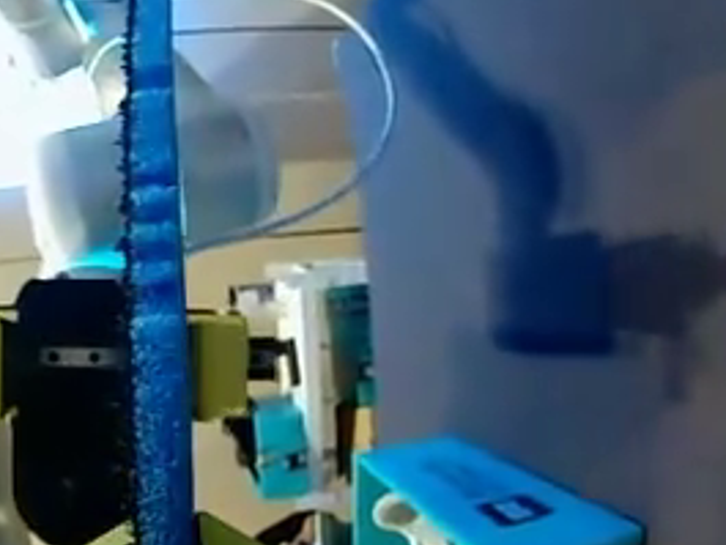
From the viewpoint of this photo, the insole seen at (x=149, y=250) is 7cm away.
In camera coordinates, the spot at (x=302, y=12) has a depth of 210cm.
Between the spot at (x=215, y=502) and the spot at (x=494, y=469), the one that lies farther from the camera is the spot at (x=215, y=502).
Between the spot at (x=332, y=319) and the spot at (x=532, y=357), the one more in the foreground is the spot at (x=532, y=357).
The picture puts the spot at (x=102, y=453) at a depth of 19cm.
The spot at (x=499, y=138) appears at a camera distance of 59cm.
